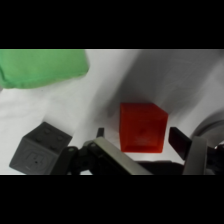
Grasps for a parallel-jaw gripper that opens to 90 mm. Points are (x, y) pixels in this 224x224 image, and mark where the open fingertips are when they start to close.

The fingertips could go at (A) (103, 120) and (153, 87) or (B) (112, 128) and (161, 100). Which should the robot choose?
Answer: B

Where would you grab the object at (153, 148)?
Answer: [[115, 136], [165, 108]]

